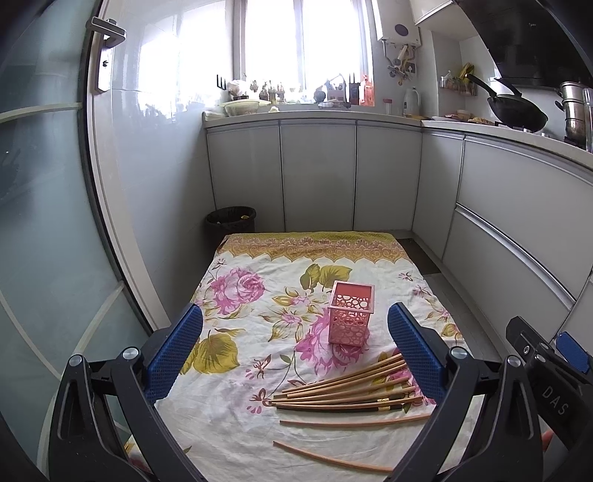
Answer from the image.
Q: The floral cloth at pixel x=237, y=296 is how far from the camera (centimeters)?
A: 54.0
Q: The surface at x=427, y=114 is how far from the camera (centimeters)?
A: 131.9
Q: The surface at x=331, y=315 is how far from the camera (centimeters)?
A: 37.9
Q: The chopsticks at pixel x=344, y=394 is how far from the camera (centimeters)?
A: 30.7
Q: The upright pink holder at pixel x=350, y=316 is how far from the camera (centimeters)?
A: 36.8
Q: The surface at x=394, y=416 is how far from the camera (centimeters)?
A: 25.6
